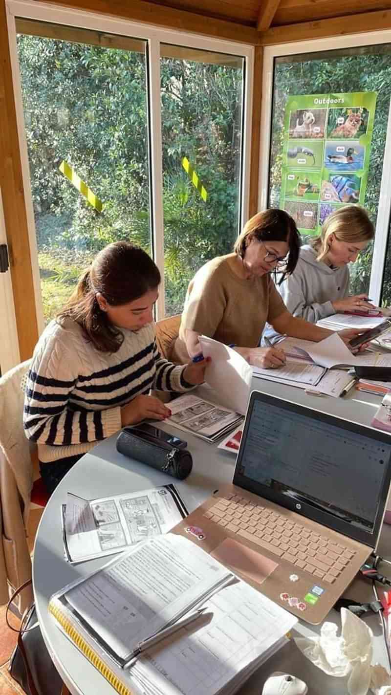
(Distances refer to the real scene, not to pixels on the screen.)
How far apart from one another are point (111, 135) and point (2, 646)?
229cm

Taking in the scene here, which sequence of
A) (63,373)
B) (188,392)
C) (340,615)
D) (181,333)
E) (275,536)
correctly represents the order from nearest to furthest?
1. (340,615)
2. (275,536)
3. (63,373)
4. (188,392)
5. (181,333)

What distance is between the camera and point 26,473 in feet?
4.43

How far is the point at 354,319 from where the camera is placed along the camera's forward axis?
2.27 meters

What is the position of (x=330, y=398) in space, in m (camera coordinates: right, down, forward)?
(0.40, 0.15, 1.56)

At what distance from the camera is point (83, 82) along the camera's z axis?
2.49 metres

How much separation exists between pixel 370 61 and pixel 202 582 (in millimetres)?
2968

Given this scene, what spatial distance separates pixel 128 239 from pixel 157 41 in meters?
1.03

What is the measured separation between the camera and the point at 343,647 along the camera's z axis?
0.70m

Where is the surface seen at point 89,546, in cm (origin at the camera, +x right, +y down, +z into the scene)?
(-19, 35, 93)

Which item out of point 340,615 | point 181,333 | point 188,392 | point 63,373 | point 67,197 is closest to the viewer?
point 340,615

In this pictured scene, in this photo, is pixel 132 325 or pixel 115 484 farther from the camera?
pixel 132 325

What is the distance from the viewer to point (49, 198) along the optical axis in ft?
8.05

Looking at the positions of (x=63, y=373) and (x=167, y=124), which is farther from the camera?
(x=167, y=124)

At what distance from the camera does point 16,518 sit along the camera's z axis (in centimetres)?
130

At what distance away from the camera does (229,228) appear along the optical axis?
3498 mm

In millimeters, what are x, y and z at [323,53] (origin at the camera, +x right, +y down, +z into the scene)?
(740, -1705, 3004)

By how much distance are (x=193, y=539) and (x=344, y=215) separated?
1806 mm

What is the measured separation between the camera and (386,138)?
287cm

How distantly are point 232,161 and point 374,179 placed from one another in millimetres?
913

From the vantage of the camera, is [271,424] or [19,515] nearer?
[271,424]

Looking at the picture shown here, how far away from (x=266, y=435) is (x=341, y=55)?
8.97 feet

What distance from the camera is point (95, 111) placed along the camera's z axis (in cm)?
257
